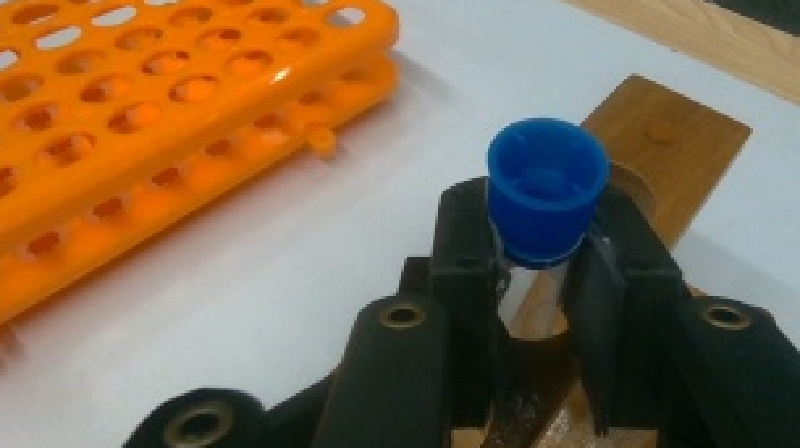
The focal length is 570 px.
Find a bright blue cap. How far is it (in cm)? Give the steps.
Pixel: (546, 158)
Opposite edges: (489, 193), (599, 193)
Size in the image = 599 − 489 = 110 px
Actual size ≈ 1.3 cm
Distance from the camera = focal length × actual size / size in the image = 570 × 1.3 / 110 = 6.7 cm
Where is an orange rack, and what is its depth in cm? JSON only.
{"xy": [124, 87], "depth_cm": 20.7}
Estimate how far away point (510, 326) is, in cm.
8.5
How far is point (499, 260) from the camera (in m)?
0.081
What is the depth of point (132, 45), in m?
0.229
